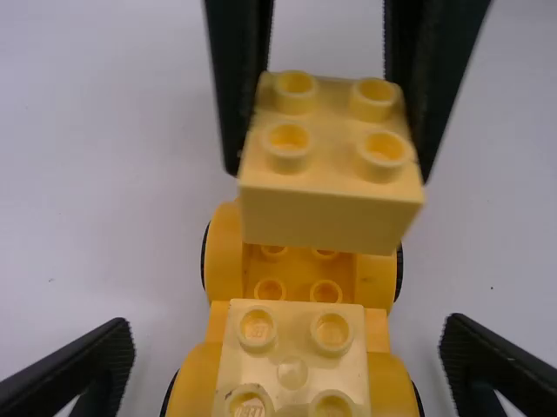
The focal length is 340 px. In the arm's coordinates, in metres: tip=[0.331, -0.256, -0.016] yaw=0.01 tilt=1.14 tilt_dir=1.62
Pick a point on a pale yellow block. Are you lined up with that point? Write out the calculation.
Pale yellow block: pixel (293, 348)
Where the gripper would land if it went straight down: (287, 334)
Offset right in the picture: about 0.003 m
Offset up in the picture: about -0.009 m
Picture right, in the arm's axes = (cos(yaw), sin(yaw)) = (cos(0.01), sin(0.01)) = (1.000, 0.010)
Picture up, in the arm's axes = (-sin(yaw), cos(yaw)) = (-0.010, 1.000)
Move = offset right * picture right + offset up * picture up = 0.003 * (1.000, 0.010) + (-0.009) * (-0.010, 1.000) = (0.003, -0.009) m
New position = tip + move = (0.331, -0.256) + (0.003, -0.009) = (0.334, -0.265) m
Distance to move = sqrt(0.003^2 + (-0.009)^2) = 0.009 m
Lined up (within 0.02 m)? 0.009 < 0.02, so yes
